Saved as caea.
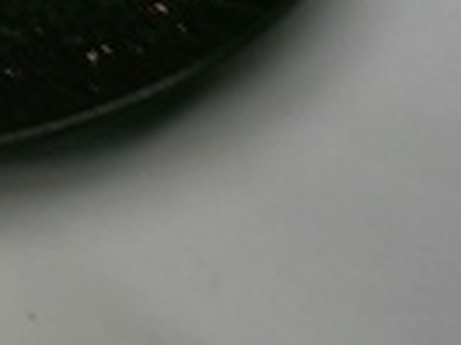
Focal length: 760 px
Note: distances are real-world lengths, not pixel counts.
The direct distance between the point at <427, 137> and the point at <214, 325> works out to 6.9cm.
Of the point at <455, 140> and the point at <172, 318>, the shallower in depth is the point at <172, 318>.
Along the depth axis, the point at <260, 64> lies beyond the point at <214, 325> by 4.9cm.
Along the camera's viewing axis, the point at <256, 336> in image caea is 15.7cm out.
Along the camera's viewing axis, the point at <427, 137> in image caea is 18.8cm out.
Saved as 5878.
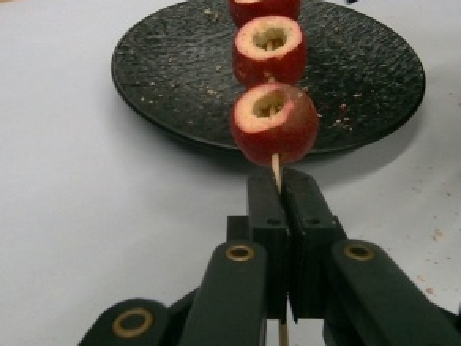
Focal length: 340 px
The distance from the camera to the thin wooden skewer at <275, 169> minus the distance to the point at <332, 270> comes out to 3.2cm.
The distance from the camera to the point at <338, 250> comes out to 6.8cm.
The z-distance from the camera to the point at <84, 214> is 16.8cm.
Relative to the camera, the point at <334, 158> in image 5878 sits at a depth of 19.5cm.
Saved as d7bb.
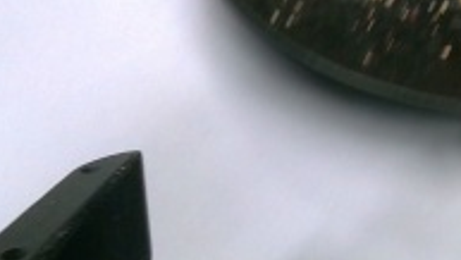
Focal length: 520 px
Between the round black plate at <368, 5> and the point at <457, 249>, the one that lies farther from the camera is the round black plate at <368, 5>.
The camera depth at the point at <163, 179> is 16.3cm.
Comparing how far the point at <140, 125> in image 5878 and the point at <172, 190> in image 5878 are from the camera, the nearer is the point at <172, 190> in image 5878.
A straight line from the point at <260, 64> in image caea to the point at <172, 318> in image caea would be 7.9cm long.
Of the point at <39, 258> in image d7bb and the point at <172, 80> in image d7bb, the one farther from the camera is the point at <172, 80> in image d7bb.
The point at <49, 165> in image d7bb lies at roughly 17.1cm from the camera.
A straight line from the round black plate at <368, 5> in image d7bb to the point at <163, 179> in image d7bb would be 9.6cm long.
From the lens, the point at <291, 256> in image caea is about 16.9cm away.
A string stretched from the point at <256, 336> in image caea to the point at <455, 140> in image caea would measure 6.7cm.
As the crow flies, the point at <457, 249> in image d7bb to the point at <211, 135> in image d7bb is 8.4cm.
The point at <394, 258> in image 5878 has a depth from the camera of 15.1cm.
